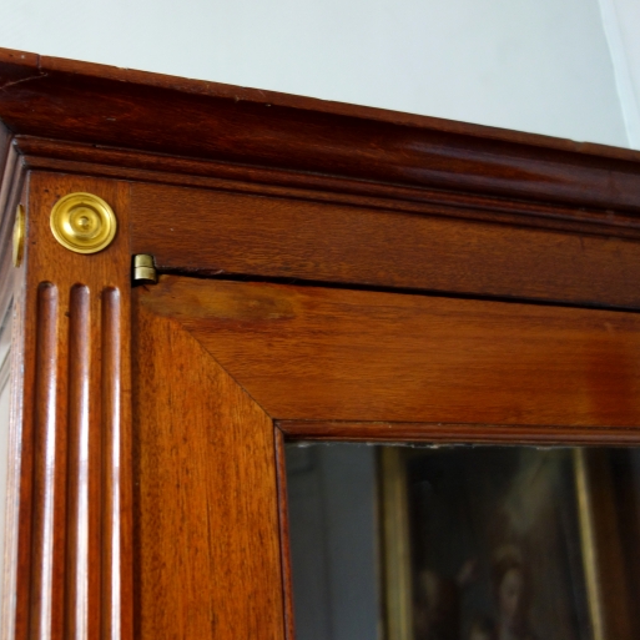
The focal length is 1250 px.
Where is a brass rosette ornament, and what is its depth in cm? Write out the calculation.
Location: (82, 222)
Edge pixels: (51, 212), (114, 233)
Apparent size = sqrt((114 - 51)^2 + (233 - 212)^2) = 66 px
Real size: about 4.5 cm
Distance from the camera = focal length * real size / apparent size = 1250 * 4.5 / 66 = 85.2 cm
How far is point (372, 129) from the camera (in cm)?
91.4
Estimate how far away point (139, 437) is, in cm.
82.4
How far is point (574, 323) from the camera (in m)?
0.99
